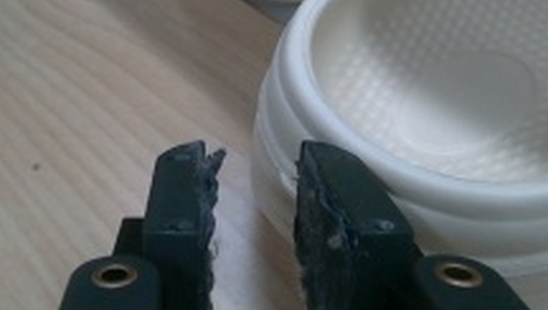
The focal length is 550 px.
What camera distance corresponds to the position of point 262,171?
142 millimetres

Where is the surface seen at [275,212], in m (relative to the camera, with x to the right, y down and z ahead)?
(0.000, 0.015, 0.142)

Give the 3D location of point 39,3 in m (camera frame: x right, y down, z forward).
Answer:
(-0.095, -0.061, 0.213)

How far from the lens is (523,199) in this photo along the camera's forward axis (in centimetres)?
9.6

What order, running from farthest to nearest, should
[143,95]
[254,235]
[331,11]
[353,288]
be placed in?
[143,95], [254,235], [331,11], [353,288]

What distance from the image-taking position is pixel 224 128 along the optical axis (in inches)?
7.27

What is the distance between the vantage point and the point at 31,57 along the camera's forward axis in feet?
0.649

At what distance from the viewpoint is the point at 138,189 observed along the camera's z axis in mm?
170

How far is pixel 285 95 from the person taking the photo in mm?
119

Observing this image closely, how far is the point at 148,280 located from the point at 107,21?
0.164m

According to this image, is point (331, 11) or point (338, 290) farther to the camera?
point (331, 11)

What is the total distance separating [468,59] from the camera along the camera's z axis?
0.541ft

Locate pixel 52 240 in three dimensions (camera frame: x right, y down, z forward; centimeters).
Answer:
(-6.7, 2.6, 16.0)

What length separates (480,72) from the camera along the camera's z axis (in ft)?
0.533

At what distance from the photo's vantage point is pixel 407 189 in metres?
0.097

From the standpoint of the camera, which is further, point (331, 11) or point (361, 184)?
point (331, 11)

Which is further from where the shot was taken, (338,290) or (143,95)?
(143,95)

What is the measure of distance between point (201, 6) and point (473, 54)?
0.103 meters

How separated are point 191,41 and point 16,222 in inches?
3.55

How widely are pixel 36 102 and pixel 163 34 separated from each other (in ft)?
0.176

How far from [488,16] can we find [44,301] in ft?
0.505

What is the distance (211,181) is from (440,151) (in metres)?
0.070

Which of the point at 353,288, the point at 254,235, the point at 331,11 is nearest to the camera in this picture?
the point at 353,288
